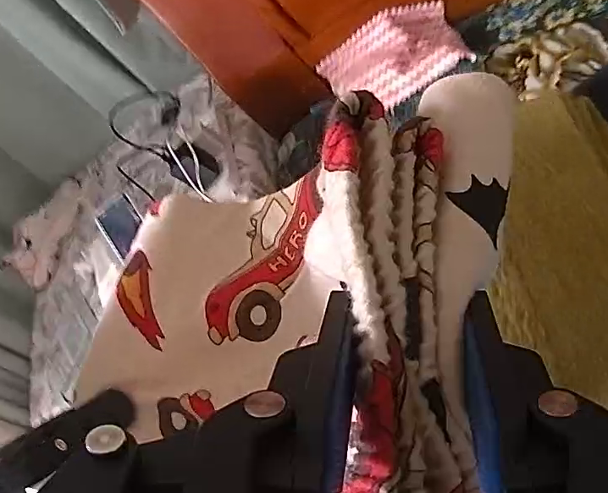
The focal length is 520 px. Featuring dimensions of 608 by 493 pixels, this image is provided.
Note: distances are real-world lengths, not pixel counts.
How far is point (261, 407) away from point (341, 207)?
0.05m

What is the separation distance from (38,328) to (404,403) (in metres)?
0.97

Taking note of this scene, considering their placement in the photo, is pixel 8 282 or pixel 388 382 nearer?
pixel 388 382

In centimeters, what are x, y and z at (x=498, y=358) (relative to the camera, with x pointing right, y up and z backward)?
(3.4, -2.1, -8.8)

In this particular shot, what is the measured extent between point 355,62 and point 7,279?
84.0 cm

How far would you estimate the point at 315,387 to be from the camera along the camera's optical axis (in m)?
0.09

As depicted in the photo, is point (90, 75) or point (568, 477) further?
point (90, 75)

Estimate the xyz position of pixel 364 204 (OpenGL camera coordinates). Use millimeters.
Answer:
(13, 9, -111)

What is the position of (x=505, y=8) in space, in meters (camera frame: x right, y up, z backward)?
(0.263, 0.316, -0.601)

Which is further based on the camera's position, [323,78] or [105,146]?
[105,146]

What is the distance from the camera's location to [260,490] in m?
0.07

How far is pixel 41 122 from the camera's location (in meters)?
1.03

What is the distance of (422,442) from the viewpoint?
0.319ft

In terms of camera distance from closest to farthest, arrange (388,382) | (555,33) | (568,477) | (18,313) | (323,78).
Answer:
(568,477)
(388,382)
(555,33)
(323,78)
(18,313)

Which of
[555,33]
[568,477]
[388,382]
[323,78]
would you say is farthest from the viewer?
[323,78]

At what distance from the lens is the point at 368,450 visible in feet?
0.32

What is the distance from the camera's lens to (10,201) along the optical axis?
109.5cm

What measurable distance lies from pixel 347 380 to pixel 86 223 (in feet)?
3.05

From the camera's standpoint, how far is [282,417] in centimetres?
8.0

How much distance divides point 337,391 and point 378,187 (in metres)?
0.05

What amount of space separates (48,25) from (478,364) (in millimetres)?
973

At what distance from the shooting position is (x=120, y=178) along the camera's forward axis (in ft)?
2.85

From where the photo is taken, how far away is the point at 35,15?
0.80 metres
